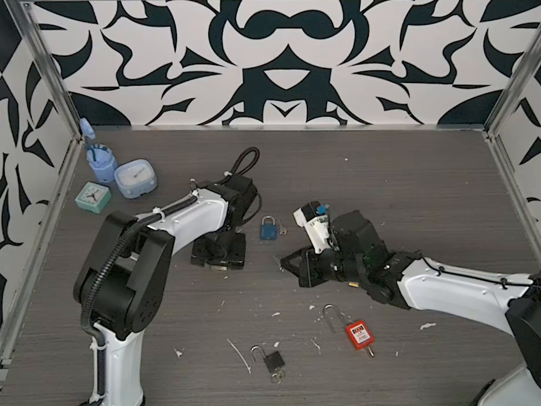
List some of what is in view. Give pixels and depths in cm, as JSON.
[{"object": "red safety padlock", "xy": [358, 332], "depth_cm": 86.2}, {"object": "blue pen holder", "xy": [102, 162], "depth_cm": 106.1}, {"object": "small black padlock", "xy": [274, 362], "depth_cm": 83.9}, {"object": "green small clock", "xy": [91, 196], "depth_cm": 105.7}, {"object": "aluminium frame corner post", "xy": [22, 7], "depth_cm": 97.0}]
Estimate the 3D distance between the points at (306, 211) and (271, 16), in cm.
50.4
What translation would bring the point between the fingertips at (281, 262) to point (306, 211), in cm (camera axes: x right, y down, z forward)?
4.4, -10.6, -5.9
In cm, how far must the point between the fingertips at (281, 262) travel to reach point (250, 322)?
14.7
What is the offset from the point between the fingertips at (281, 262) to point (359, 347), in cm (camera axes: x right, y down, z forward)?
15.0, 16.3, -1.5
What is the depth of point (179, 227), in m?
0.596
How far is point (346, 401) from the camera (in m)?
0.803
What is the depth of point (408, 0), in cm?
100.9
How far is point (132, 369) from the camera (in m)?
0.620
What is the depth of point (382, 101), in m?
1.234
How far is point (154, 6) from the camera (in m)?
1.009
